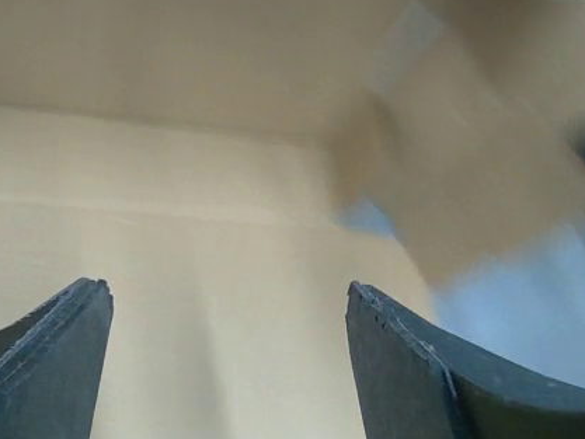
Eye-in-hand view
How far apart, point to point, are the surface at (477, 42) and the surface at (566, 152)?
about 66 mm

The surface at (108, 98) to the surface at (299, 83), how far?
about 111 mm

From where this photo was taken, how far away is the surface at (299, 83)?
about 320 mm

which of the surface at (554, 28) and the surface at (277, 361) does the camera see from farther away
the surface at (277, 361)

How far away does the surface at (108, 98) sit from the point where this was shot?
about 314 mm

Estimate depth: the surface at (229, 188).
about 334 mm

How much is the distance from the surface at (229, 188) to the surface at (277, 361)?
about 107 mm

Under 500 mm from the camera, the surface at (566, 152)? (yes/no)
yes

